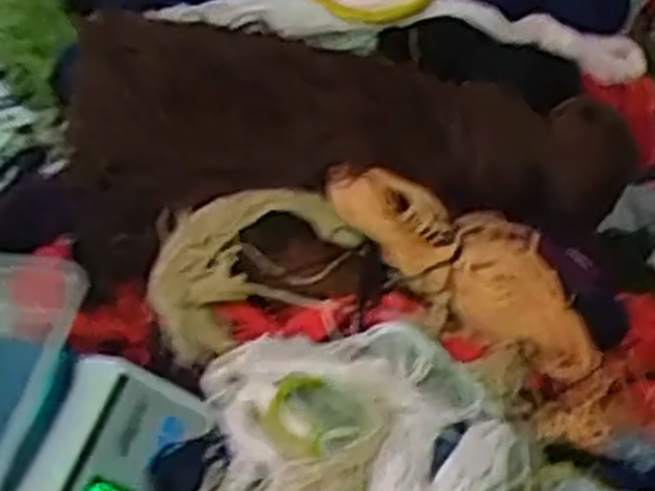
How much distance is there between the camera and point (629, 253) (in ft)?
2.47

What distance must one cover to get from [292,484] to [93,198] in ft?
0.93

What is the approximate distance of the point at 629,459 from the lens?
24.55 inches

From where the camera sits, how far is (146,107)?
0.66 meters

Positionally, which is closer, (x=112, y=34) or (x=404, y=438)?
(x=404, y=438)

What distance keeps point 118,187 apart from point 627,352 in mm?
365

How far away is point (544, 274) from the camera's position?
660mm

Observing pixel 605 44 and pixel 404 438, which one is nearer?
pixel 404 438

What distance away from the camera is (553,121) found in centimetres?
67.6

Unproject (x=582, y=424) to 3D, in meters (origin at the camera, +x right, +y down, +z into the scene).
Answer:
(0.167, 0.117, 0.641)

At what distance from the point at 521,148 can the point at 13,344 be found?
0.35 m

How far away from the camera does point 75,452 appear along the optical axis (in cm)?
56.7

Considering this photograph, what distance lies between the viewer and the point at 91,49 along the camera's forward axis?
27.74 inches

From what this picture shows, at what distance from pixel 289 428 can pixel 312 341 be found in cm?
8.8

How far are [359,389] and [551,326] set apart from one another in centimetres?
15.2

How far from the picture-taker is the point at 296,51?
2.218 ft

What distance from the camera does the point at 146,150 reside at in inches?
25.86

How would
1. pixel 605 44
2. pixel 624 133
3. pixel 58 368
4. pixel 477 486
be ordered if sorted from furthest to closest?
1. pixel 605 44
2. pixel 624 133
3. pixel 58 368
4. pixel 477 486

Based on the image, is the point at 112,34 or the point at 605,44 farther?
the point at 605,44

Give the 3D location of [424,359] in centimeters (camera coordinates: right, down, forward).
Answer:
(6.0, 7.1, 61.6)

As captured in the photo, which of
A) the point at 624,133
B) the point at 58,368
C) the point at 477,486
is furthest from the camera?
the point at 624,133

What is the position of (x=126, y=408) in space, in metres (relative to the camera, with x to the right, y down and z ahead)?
(-0.118, 0.097, 0.602)

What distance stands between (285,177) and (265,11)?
140 mm
